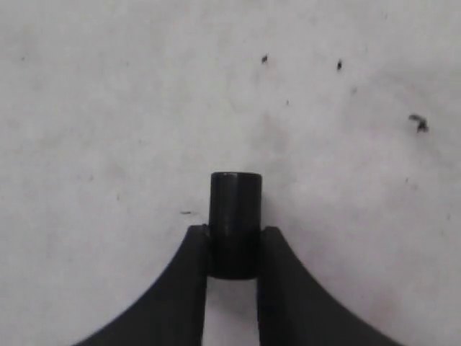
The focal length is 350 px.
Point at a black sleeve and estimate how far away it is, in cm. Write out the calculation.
Pixel: (235, 205)
Edges: (231, 279), (237, 172)
Apparent size = sqrt((237 - 231)^2 + (279 - 172)^2) = 107 px
Actual size: about 3.4 cm
Distance from the camera = focal length * actual size / apparent size = 350 * 3.4 / 107 = 11.1 cm
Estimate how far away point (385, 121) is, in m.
0.134
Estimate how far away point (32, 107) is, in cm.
15.0
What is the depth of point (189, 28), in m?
0.143
